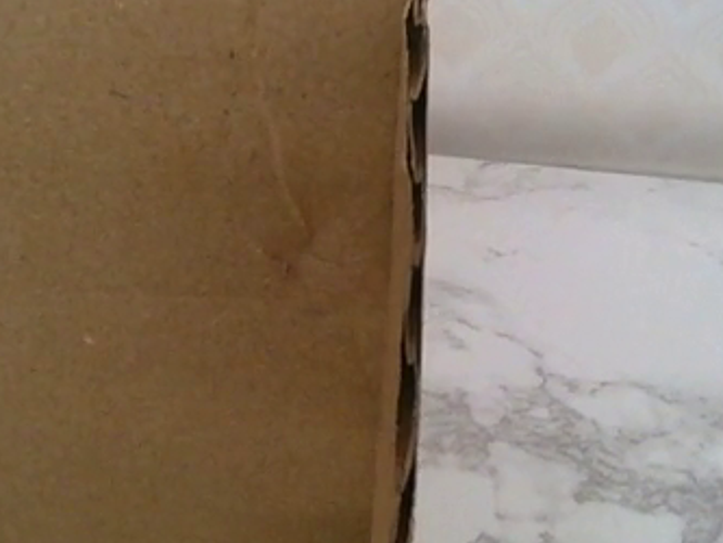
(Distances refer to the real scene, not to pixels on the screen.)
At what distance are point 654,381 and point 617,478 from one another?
4.6 centimetres

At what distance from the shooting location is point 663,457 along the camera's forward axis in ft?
0.92

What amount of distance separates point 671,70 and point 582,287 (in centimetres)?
11.5

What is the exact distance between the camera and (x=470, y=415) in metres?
0.29

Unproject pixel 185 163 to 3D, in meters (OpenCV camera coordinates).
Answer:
(-0.018, -0.011, 0.089)

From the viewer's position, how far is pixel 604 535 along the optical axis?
0.26 meters

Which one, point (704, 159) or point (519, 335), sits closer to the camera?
point (519, 335)

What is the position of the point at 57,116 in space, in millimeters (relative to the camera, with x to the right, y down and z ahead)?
(-32, -16, 89)

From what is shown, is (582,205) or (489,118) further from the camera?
(489,118)

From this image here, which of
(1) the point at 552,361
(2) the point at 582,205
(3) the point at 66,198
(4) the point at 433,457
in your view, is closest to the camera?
(3) the point at 66,198

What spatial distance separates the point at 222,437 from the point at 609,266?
0.890 feet

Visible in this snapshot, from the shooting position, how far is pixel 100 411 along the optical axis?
0.10 m

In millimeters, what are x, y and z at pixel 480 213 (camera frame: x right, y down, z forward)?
(52, -25, 371)

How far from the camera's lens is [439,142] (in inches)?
16.29

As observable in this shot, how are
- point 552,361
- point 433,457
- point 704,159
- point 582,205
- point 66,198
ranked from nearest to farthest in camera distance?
point 66,198, point 433,457, point 552,361, point 582,205, point 704,159

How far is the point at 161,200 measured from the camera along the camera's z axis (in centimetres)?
9.1

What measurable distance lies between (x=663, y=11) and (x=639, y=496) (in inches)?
8.08

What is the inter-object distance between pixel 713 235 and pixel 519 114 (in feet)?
0.34

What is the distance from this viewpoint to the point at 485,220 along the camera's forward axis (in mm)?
368

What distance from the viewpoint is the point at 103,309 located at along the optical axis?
0.10 m

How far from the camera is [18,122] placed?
0.294ft

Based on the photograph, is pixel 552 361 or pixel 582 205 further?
pixel 582 205
